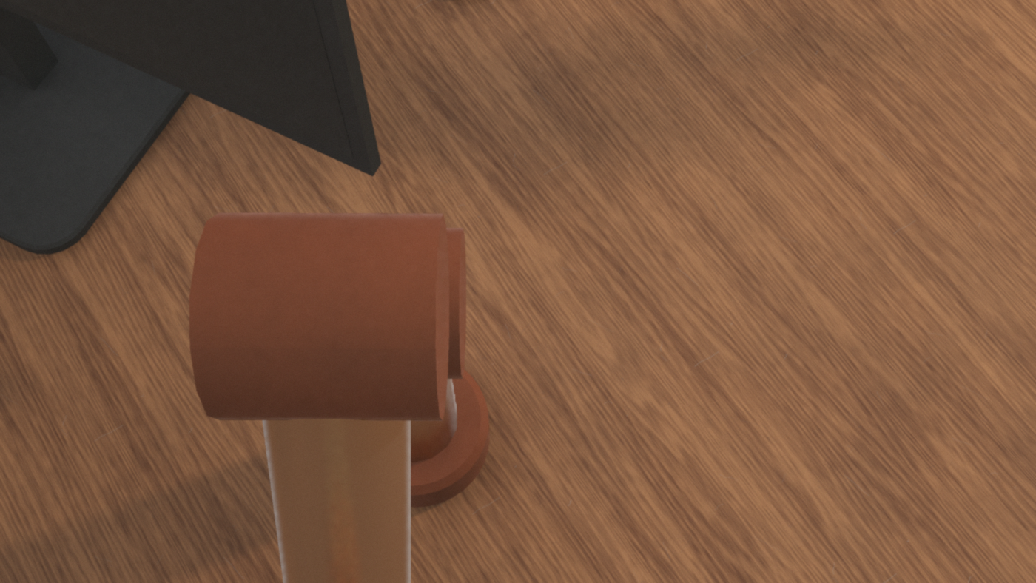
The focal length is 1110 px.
<question>At what distance from the camera does point x=126, y=341 appear? Roughly is fine.</question>
<answer>64 cm</answer>
<question>How far from the camera would you say point x=485, y=274 is? Roughly is fine.</question>
<answer>65 cm</answer>
<question>Checking: how far is point x=102, y=78 from my camera right now? Roughly is fine.</question>
<answer>70 cm</answer>
<question>Which is nearest the camera out of point x=321, y=415 and point x=46, y=146?</question>
<answer>point x=321, y=415</answer>
<question>How far from the camera would you say point x=307, y=248 is? Roughly is fine.</question>
<answer>30 cm</answer>
<question>Report the point-to-point distance between point x=321, y=415 and point x=307, y=248. Roughly is fine.</question>
<answer>5 cm</answer>
